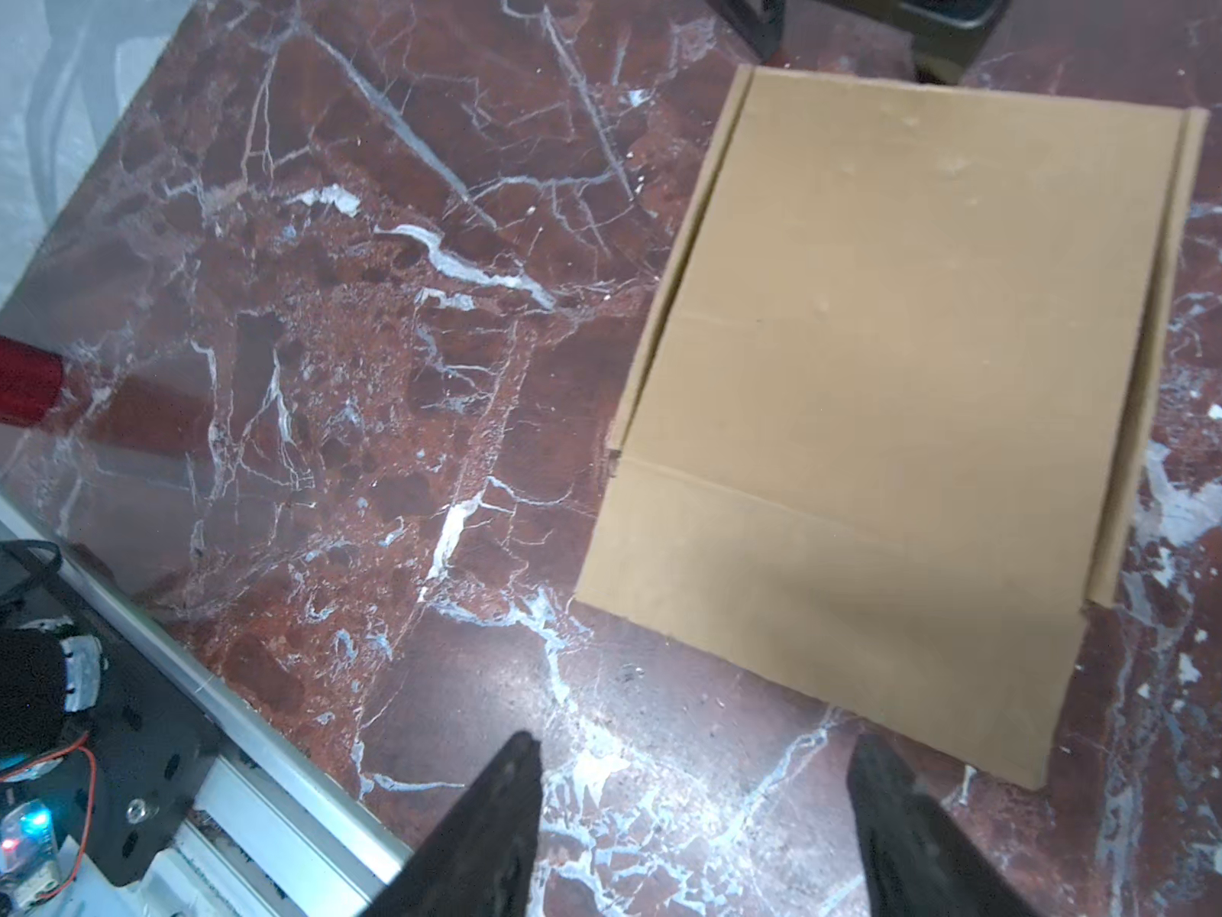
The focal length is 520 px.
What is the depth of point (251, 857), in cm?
23.4
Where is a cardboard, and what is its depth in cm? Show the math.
Location: (884, 418)
Edges: (806, 692), (990, 92)
Apparent span = sqrt((990 - 806)**2 + (692 - 92)**2) = 628 px
Real span ~ 19.9 cm
Depth = focal length * real span / apparent span = 520 * 19.9 / 628 = 16.5 cm
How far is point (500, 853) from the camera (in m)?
0.075
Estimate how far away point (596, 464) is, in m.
0.237
